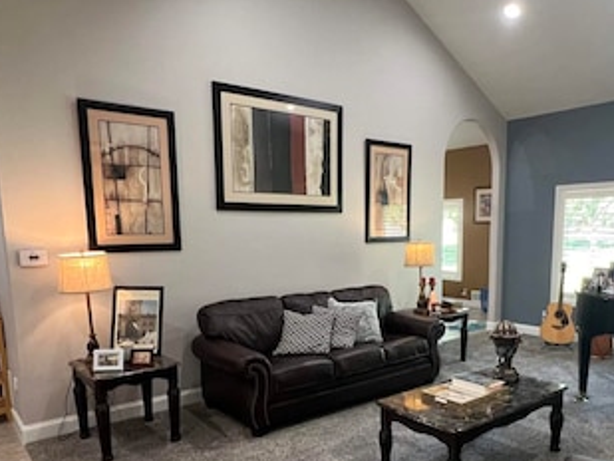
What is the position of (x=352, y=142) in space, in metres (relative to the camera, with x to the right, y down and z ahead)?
(0.49, -0.84, 5.22)

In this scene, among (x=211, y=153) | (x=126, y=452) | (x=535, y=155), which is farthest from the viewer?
(x=535, y=155)

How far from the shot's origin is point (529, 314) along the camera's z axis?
650cm

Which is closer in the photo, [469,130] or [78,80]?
[78,80]

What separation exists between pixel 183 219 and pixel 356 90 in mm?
2253

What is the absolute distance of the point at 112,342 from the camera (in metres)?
3.67

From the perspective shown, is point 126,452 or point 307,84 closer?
point 126,452

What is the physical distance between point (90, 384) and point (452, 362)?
11.6 ft

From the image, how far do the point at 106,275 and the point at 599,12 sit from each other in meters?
4.87

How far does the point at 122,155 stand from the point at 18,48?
0.85 m

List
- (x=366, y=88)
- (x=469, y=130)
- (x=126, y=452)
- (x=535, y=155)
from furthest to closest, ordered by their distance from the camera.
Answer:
(x=469, y=130), (x=535, y=155), (x=366, y=88), (x=126, y=452)

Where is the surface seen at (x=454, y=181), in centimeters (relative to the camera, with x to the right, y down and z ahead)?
(272, -82, 914)

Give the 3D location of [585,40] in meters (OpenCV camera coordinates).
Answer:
(2.84, -1.87, 5.15)

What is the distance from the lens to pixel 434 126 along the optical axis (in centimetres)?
598

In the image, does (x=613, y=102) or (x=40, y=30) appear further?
(x=613, y=102)

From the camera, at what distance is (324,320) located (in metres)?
4.06

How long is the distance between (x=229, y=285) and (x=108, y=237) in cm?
104

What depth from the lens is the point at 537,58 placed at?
5.65 m

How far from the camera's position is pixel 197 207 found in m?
4.25

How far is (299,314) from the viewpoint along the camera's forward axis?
13.8ft

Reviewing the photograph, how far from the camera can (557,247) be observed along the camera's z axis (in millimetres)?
6185

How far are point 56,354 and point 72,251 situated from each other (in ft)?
2.47

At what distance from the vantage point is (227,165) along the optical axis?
438 cm
